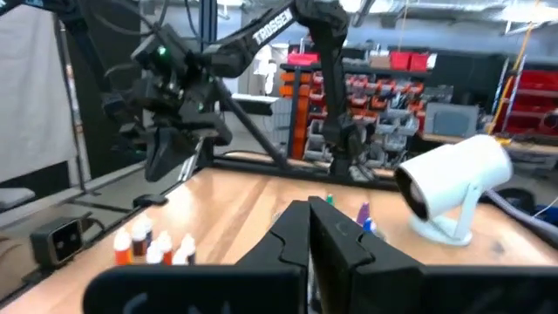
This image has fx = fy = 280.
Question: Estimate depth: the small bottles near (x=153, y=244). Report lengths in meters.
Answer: about 0.344 m

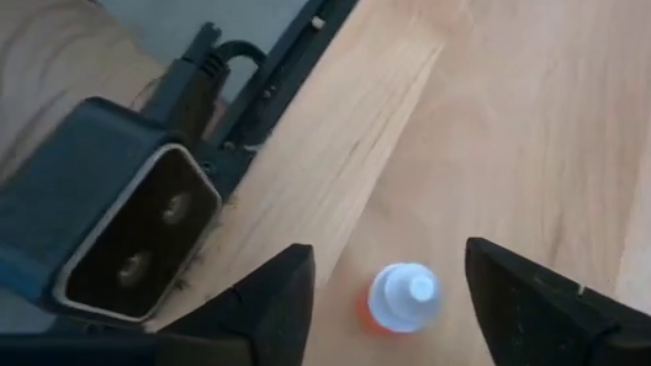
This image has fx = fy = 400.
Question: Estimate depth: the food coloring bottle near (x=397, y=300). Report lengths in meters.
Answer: about 0.091 m

